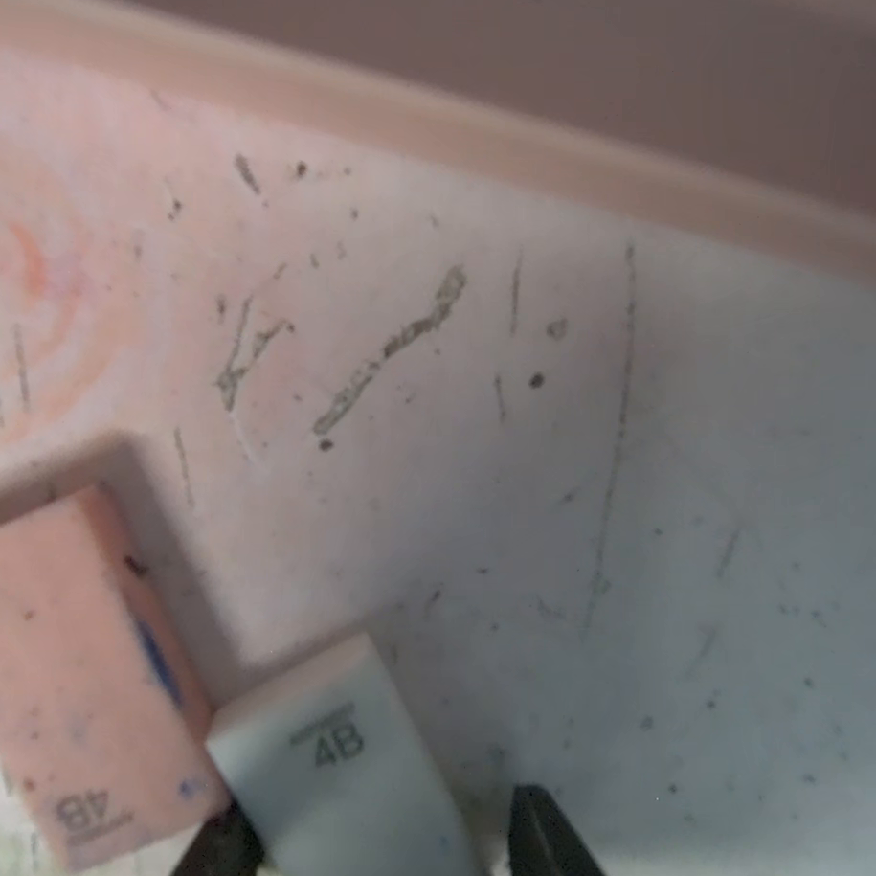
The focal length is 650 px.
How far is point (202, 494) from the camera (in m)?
0.089
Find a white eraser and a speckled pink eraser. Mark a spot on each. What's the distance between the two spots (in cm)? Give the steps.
White eraser: at (318, 752), depth ≈ 8.7 cm
Speckled pink eraser: at (44, 613), depth ≈ 8.2 cm
Difference in the image plane ≈ 3.9 cm
Depth difference = 8.7 - 8.2 = 0.5 cm
Distance = √(difference in the image plane² + depth difference²) = √(3.9² + 0.5²) = 3.9 cm
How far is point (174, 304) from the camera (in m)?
0.085
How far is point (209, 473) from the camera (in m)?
0.089
